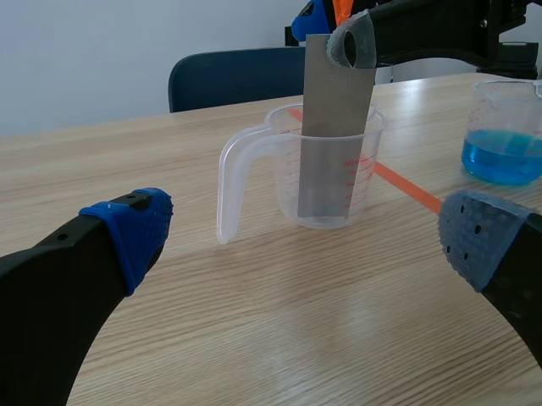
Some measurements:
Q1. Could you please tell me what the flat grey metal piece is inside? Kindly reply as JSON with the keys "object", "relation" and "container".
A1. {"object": "flat grey metal piece", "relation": "in", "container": "clear plastic jug with a handle"}

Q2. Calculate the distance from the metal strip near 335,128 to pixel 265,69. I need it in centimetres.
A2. 53.1

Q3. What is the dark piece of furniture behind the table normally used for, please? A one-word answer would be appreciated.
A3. Sitting

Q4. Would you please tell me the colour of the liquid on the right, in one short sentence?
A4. The liquid is bright blue.

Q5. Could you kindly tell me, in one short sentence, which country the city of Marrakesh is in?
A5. Marrakesh is in Morocco.

